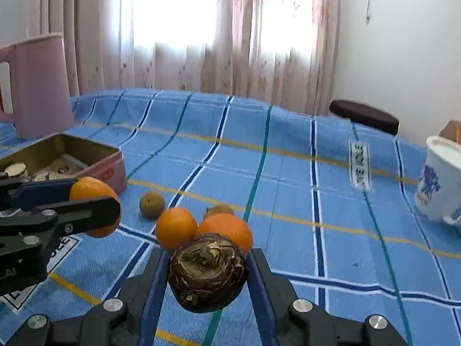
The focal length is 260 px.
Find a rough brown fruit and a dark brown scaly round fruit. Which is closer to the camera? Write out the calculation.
Rough brown fruit: pixel (151, 205), depth ≈ 24.6 cm
Dark brown scaly round fruit: pixel (207, 268), depth ≈ 10.9 cm
Compare the depths: 10.9 < 24.6
Closer to the camera: dark brown scaly round fruit
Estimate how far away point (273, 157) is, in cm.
37.5
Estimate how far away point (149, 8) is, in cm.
99.8
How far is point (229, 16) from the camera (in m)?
1.20
